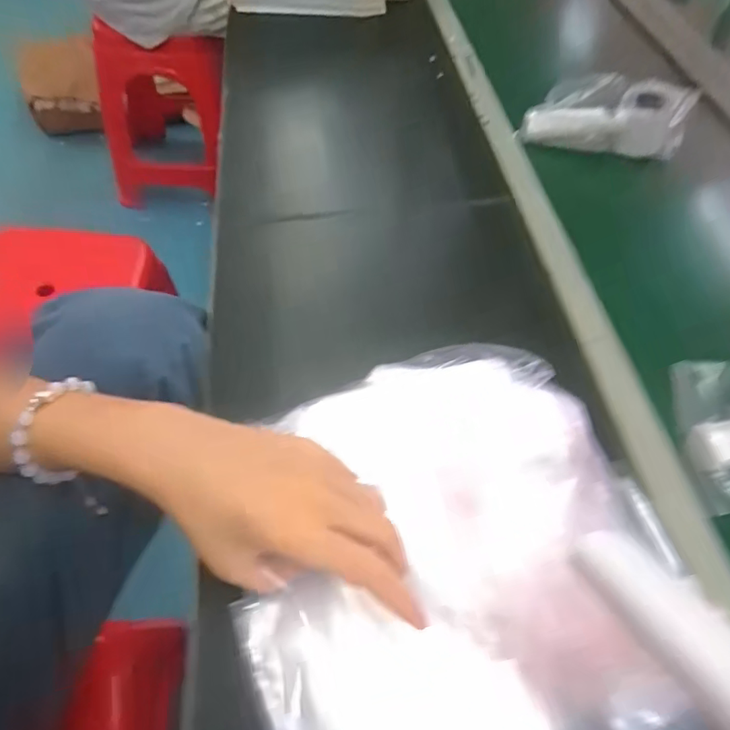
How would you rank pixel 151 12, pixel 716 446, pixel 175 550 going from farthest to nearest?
pixel 151 12, pixel 175 550, pixel 716 446

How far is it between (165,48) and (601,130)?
3.497 ft

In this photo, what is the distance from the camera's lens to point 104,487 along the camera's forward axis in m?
0.33

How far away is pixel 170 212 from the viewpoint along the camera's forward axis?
1.46 m

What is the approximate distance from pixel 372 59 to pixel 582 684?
0.81 meters

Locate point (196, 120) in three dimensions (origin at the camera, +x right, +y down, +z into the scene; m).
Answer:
(-0.481, -0.698, 1.456)

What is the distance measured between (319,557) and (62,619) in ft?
0.83

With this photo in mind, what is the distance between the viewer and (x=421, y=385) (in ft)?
1.25

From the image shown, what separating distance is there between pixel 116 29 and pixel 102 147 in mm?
510

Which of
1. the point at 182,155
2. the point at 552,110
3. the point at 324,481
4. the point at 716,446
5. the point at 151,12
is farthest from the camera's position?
the point at 182,155

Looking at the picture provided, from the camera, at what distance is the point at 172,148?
5.318ft

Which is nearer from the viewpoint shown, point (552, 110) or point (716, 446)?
point (716, 446)

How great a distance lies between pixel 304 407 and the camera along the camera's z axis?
14.75 inches

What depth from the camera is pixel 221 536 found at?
25.9 cm

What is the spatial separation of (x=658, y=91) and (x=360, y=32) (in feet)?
1.39

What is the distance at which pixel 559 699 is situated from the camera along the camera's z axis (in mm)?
285

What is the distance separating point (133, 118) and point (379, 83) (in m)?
0.82

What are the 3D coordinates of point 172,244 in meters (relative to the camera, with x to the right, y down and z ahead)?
(-0.581, -0.363, 1.544)

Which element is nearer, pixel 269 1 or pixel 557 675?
pixel 557 675

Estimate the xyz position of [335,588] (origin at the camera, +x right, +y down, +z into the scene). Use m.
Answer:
(-0.017, 0.131, 0.300)

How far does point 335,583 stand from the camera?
29.9 cm

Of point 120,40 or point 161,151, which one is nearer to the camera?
point 120,40

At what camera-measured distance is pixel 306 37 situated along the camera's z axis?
0.76 m
